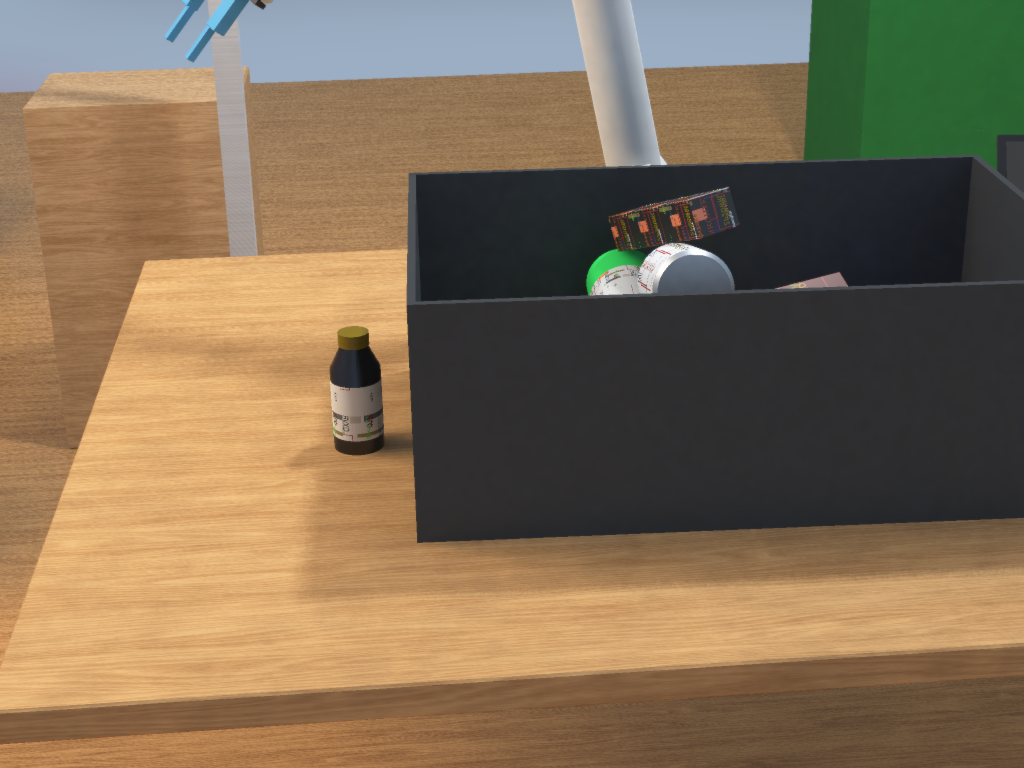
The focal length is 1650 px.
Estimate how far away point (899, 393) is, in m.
1.401
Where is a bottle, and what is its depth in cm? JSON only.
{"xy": [356, 394], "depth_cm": 157.3}
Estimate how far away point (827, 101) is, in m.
4.495
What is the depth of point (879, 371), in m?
1.392
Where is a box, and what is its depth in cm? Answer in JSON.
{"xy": [675, 220], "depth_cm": 155.5}
